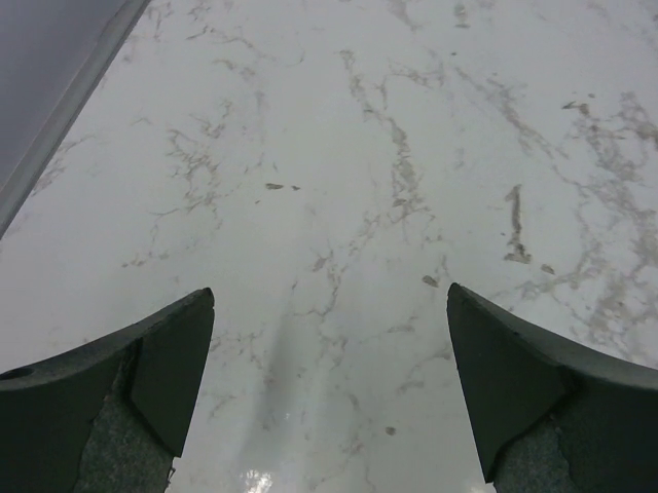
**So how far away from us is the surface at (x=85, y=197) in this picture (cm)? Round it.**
29 cm.

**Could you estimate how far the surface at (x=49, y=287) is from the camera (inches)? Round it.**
10 in.

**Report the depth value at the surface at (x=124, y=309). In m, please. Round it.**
0.25 m.

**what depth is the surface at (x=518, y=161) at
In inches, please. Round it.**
12 in.

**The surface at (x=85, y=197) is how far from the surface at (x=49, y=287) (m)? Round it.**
0.07 m.

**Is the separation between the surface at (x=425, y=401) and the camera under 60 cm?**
Yep.

